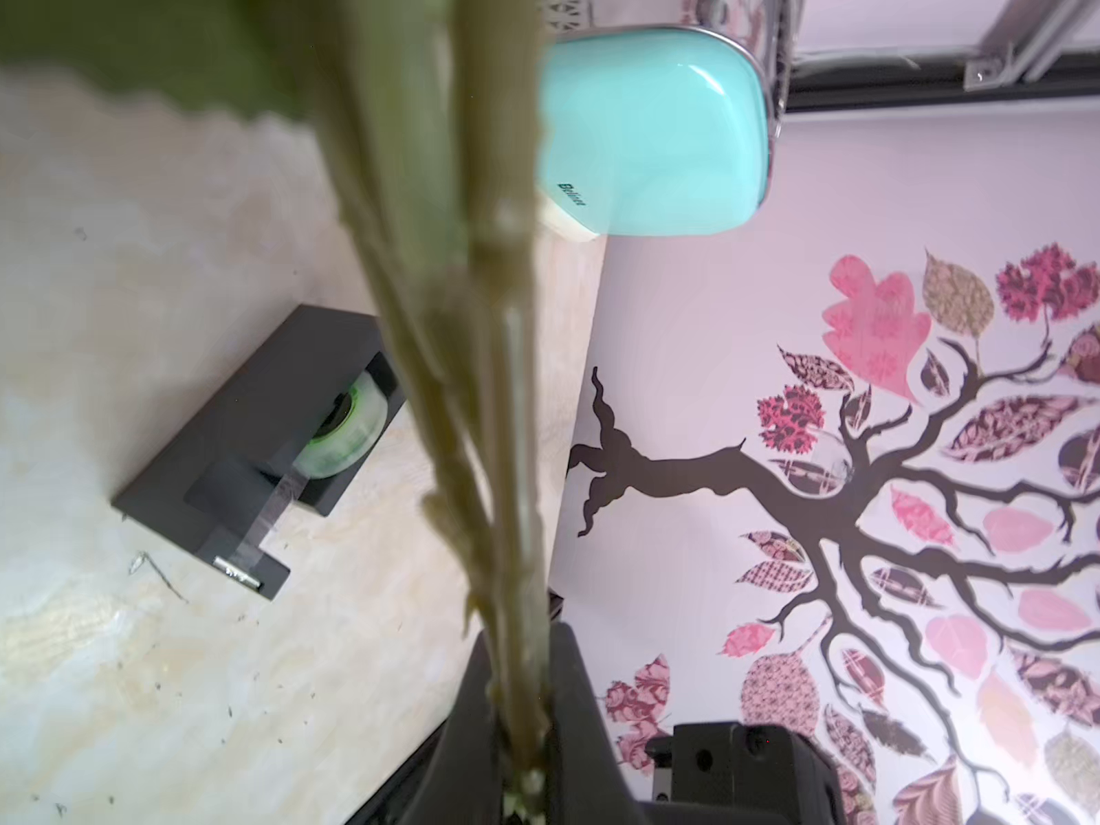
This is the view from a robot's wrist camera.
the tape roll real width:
21 millimetres
